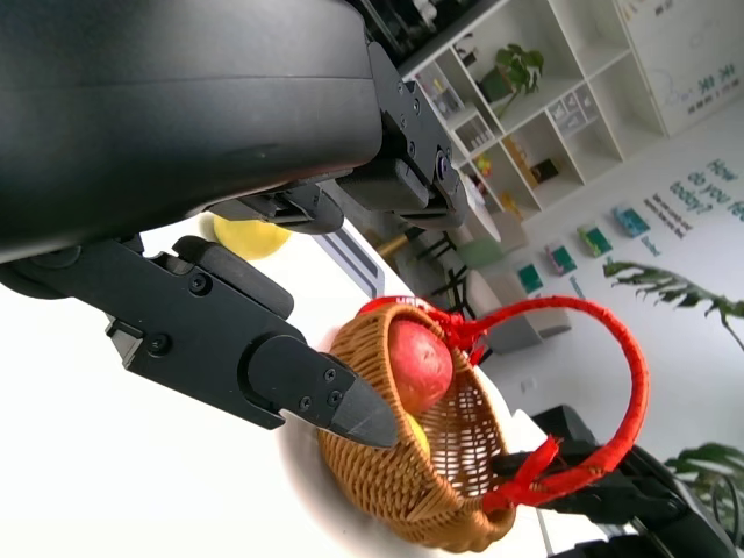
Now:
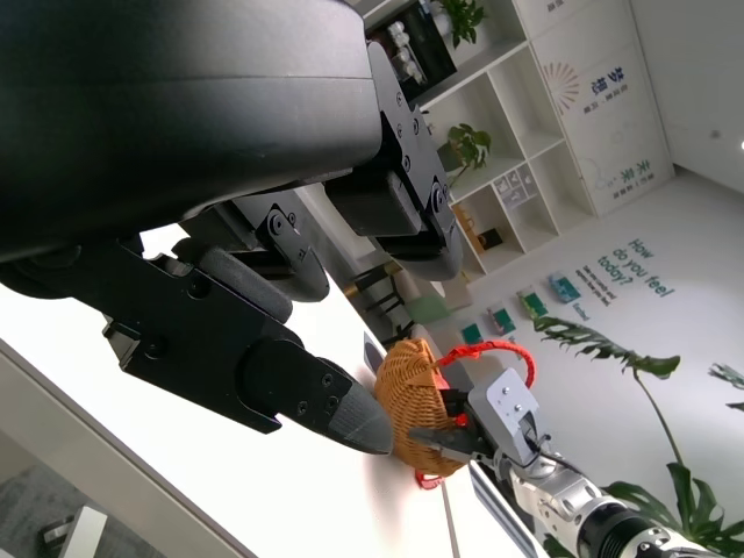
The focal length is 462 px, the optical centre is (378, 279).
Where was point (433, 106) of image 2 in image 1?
[477, 27]
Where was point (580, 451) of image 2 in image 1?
[653, 396]
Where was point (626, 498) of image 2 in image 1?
[718, 461]
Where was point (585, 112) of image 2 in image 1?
[656, 13]
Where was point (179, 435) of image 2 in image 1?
out of view
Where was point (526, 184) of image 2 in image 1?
[584, 106]
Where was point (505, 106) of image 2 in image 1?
[559, 18]
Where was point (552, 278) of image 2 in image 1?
[617, 210]
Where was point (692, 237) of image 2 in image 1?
out of view
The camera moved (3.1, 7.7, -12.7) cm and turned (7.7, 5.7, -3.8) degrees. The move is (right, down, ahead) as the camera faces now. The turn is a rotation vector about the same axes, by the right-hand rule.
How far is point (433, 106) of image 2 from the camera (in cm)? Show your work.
Same point in image 1: (477, 27)
Lens distortion: small
Corrected for the turn = (477, 27) rotated by (-7.7, -5.7, 3.8) degrees = (439, 111)
Shift in x = 439 - 433 = 6 px, too small to triangulate
Depth by eye: about 387.9 cm
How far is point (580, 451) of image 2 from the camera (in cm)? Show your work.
Same point in image 1: (653, 396)
Lens distortion: small
Corrected for the turn = (653, 396) rotated by (-7.7, -5.7, 3.8) degrees = (595, 473)
Shift in y = 473 - 451 = 22 px
Pixels from centre = 473 - 279 = 194 px
Depth = (focal length * move down - pixels from centre * move ahead) / shift = (462 * 7.7 - 194 * (-12.7)) / 22 = (3557.4 - (-2463.8)) / 22 = 6021.2 / 22 = 273.7 cm
